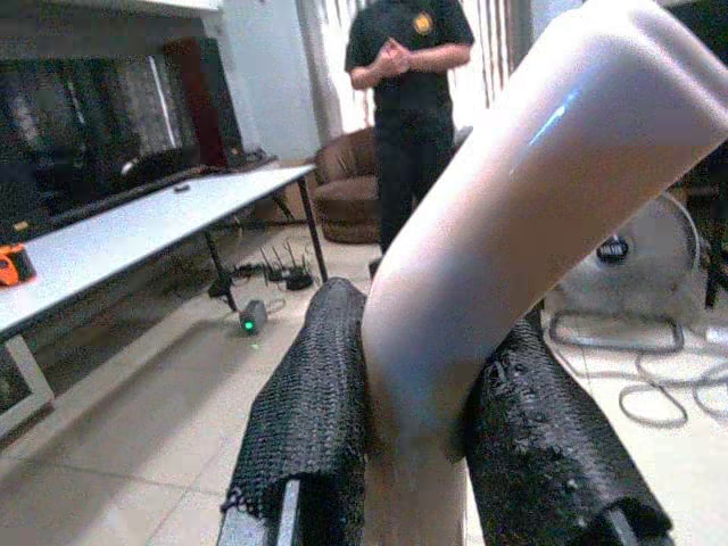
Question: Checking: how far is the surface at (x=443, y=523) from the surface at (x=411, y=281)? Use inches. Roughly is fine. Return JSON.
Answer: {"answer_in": 2}

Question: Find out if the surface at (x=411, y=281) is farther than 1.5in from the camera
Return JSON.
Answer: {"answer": true}

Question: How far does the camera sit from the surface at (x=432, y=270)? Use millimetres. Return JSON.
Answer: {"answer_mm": 65}

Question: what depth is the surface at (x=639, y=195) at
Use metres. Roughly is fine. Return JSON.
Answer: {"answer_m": 0.06}

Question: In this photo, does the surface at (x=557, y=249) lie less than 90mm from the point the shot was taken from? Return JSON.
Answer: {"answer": true}

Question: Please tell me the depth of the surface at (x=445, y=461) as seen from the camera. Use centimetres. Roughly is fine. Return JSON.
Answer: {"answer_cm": 8}

